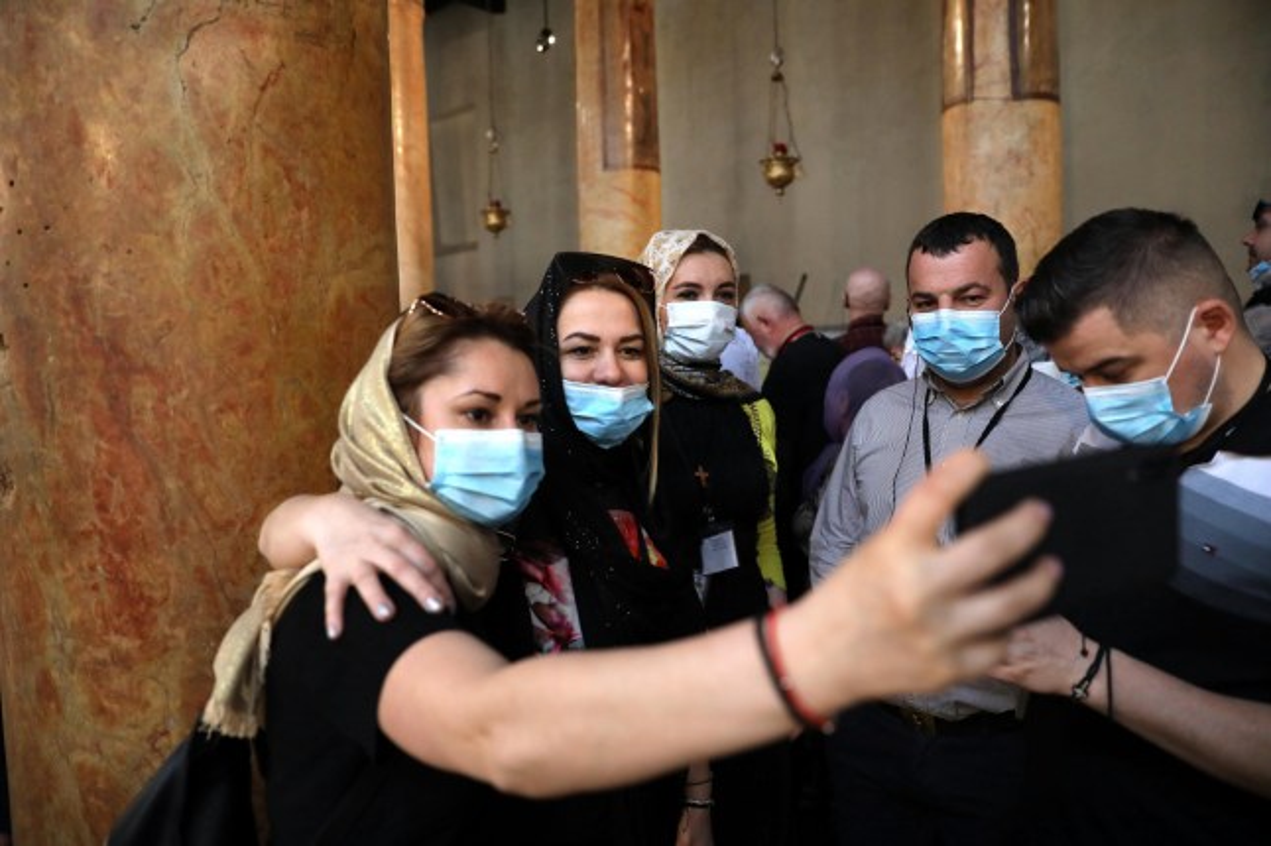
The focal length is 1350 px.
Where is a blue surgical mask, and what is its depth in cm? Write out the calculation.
Location: (1149, 408)
Endpoints: (1094, 422), (1212, 390)
Span in pixels = √((1212 − 1094)² + (422 − 390)²) = 122 px
Actual span ≈ 11.7 cm
Depth = focal length × actual span ÷ span in pixels = 1350 × 11.7 ÷ 122 = 129.5 cm
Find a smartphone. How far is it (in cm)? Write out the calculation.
Location: (1094, 522)
Endpoints: (963, 502), (1177, 534)
Span in pixels = √((1177 − 963)² + (534 − 502)²) = 216 px
Actual span ≈ 13.8 cm
Depth = focal length × actual span ÷ span in pixels = 1350 × 13.8 ÷ 216 = 86.2 cm
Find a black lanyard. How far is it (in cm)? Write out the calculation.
Location: (986, 427)
Endpoints: (923, 443), (1031, 376)
Span in pixels = √((1031 − 923)² + (443 − 376)²) = 127 px
Actual span ≈ 15.3 cm
Depth = focal length × actual span ÷ span in pixels = 1350 × 15.3 ÷ 127 = 162.6 cm
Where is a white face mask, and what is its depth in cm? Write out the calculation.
Location: (699, 331)
Endpoints: (664, 343), (736, 315)
Span in pixels = √((736 − 664)² + (343 − 315)²) = 77 px
Actual span ≈ 11.6 cm
Depth = focal length × actual span ÷ span in pixels = 1350 × 11.6 ÷ 77 = 203.4 cm
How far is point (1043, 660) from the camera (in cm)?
121.0
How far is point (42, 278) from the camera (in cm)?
129.6
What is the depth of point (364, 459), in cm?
119.6
